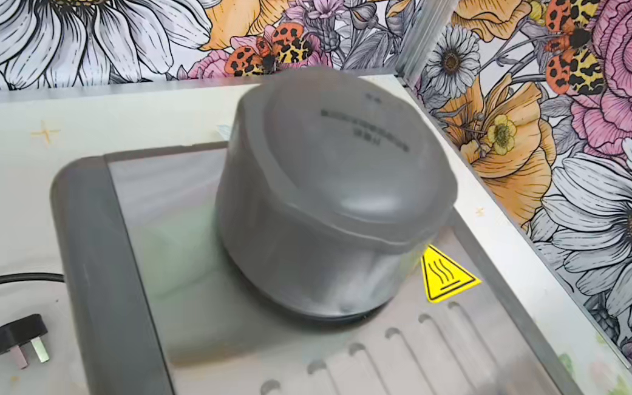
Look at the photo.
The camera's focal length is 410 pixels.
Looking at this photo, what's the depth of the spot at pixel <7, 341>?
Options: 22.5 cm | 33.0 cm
33.0 cm
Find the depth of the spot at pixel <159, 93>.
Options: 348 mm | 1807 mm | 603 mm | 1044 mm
603 mm
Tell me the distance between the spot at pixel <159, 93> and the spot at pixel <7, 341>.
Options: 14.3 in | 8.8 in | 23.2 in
14.3 in
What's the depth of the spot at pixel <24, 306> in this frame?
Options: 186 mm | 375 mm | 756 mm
375 mm
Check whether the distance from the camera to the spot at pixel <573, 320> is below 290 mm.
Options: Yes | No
No
